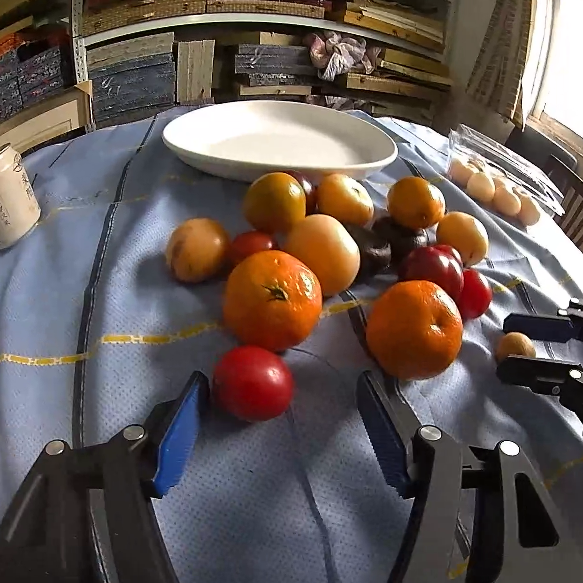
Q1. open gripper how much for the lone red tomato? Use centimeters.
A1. 3.3 centimeters wide.

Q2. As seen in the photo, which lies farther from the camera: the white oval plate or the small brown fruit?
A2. Looks like the white oval plate.

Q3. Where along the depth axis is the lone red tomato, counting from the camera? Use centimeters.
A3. Around 10.4 centimeters.

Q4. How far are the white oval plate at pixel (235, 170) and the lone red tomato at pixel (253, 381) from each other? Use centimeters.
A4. Best guess: 16.9 centimeters.

